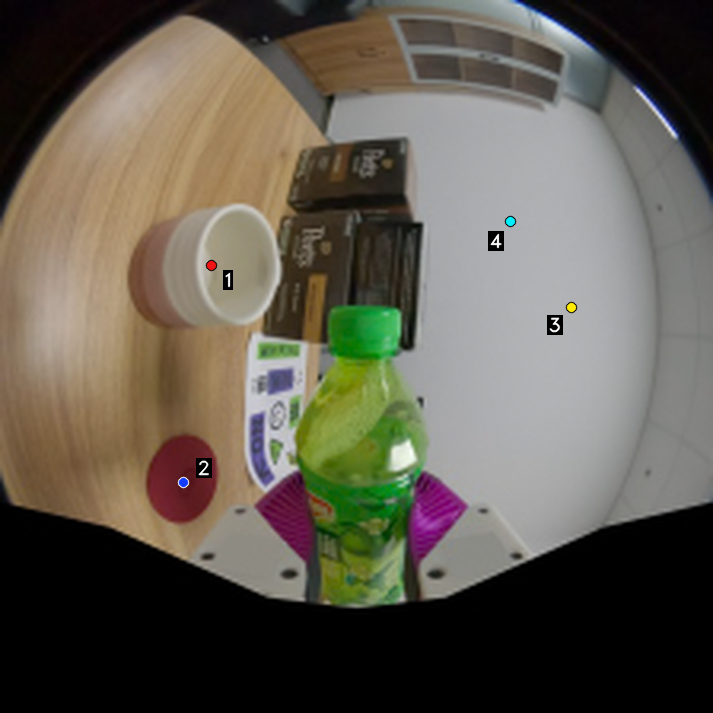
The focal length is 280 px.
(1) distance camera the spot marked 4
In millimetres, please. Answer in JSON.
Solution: {"result_mm": 1210}
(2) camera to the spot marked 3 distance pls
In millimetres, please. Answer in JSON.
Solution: {"result_mm": 1139}
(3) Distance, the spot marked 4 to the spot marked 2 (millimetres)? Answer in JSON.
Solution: {"result_mm": 1645}
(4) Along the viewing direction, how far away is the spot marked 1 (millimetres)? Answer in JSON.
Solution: {"result_mm": 185}
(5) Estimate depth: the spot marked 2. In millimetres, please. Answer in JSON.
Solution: {"result_mm": 189}
